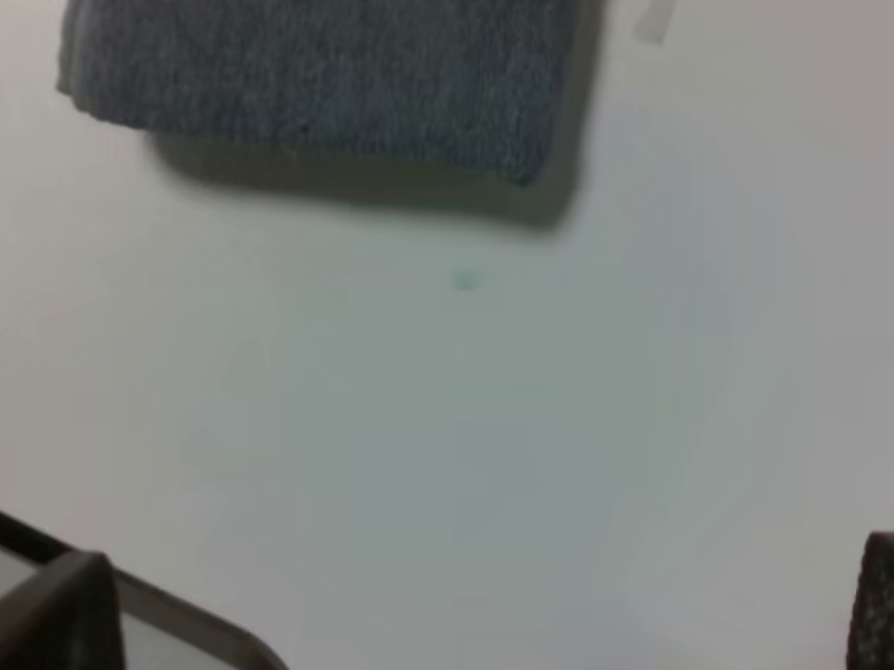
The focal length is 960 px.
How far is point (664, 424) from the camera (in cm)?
36.4
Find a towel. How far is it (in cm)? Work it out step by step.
Position in the image: (446, 75)
Edge pixels: (59, 86), (563, 86)
Span in pixels = 563 − 59 = 504 px
Physical span ≈ 16.4 cm
Distance = focal length × physical span / span in pixels = 960 × 16.4 / 504 = 31.2 cm
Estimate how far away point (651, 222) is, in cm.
35.5
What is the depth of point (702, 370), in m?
0.362
